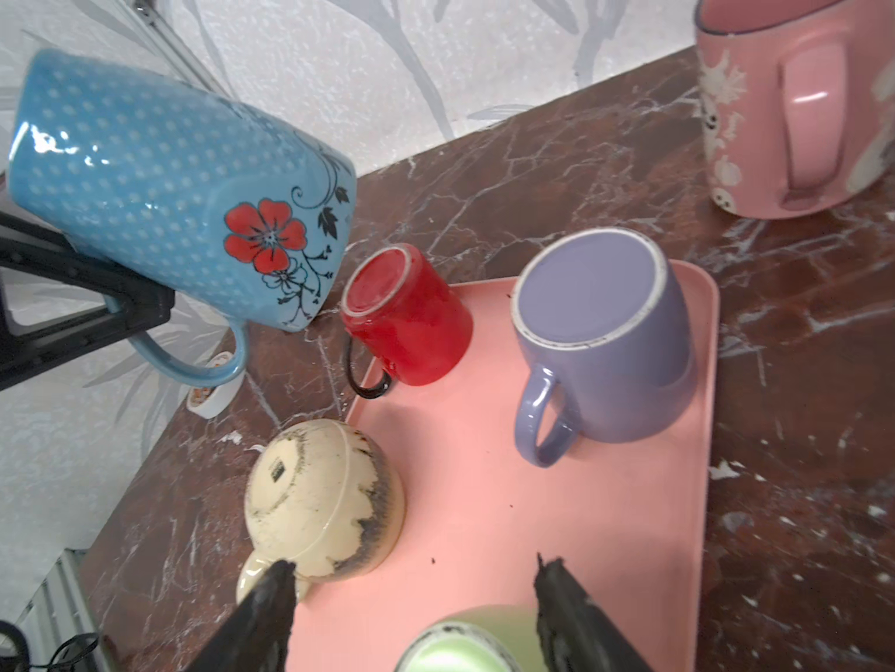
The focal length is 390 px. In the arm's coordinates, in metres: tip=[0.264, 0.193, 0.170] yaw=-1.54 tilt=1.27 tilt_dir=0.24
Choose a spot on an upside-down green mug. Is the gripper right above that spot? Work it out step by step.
Upside-down green mug: pixel (465, 662)
Where the gripper would land: (507, 621)
Gap right in the image ≈ -0.015 m
Gap up in the image ≈ -0.010 m
Image right, in the arm's axes = (cos(yaw), sin(yaw)) = (cos(-1.54), sin(-1.54)) = (0.031, -1.000)
Image up, in the arm's axes = (-sin(yaw), cos(yaw)) = (1.000, 0.031)
Move = gap right × image right + gap up × image up = -0.015 × (0.031, -1.000) + (-0.010) × (1.000, 0.031) = (-0.010, 0.015) m
Target = tip + move = (0.264, 0.193) + (-0.010, 0.015) = (0.254, 0.208) m
Length of the move = √((-0.010)² + 0.015²) = 0.018 m
Lined up (within 0.02 m)? 0.018 < 0.02, so yes
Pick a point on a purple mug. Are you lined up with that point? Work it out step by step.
Purple mug: pixel (605, 339)
Where the gripper would land: (507, 621)
Gap right in the image ≈ 0.061 m
Gap up in the image ≈ 0.096 m
Image right, in the arm's axes = (cos(yaw), sin(yaw)) = (cos(-1.54), sin(-1.54)) = (0.031, -1.000)
Image up, in the arm's axes = (-sin(yaw), cos(yaw)) = (1.000, 0.031)
Move = gap right × image right + gap up × image up = 0.061 × (0.031, -1.000) + 0.096 × (1.000, 0.031) = (0.098, -0.058) m
Target = tip + move = (0.264, 0.193) + (0.098, -0.058) = (0.362, 0.135) m
Length of the move = √(0.098² + (-0.058)²) = 0.114 m
Lined up (within 0.02 m)? 0.114 ≥ 0.02, so no
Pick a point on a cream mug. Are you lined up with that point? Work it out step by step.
Cream mug: pixel (326, 504)
Where the gripper would land: (507, 621)
Gap right in the image ≈ -0.114 m
Gap up in the image ≈ 0.072 m
Image right, in the arm's axes = (cos(yaw), sin(yaw)) = (cos(-1.54), sin(-1.54)) = (0.031, -1.000)
Image up, in the arm's axes = (-sin(yaw), cos(yaw)) = (1.000, 0.031)
Move = gap right × image right + gap up × image up = -0.114 × (0.031, -1.000) + 0.072 × (1.000, 0.031) = (0.068, 0.116) m
Target = tip + move = (0.264, 0.193) + (0.068, 0.116) = (0.332, 0.309) m
Length of the move = √(0.068² + 0.116²) = 0.134 m
Lined up (within 0.02 m)? 0.134 ≥ 0.02, so no
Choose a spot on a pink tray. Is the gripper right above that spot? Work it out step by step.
Pink tray: pixel (622, 516)
Where the gripper would land: (507, 621)
Gap right in the image ≈ 0.035 m
Gap up in the image ≈ 0.056 m
Image right, in the arm's axes = (cos(yaw), sin(yaw)) = (cos(-1.54), sin(-1.54)) = (0.031, -1.000)
Image up, in the arm's axes = (-sin(yaw), cos(yaw)) = (1.000, 0.031)
Move = gap right × image right + gap up × image up = 0.035 × (0.031, -1.000) + 0.056 × (1.000, 0.031) = (0.057, -0.033) m
Target = tip + move = (0.264, 0.193) + (0.057, -0.033) = (0.321, 0.160) m
Length of the move = √(0.057² + (-0.033)²) = 0.066 m
Lined up (within 0.02 m)? 0.066 ≥ 0.02, so no
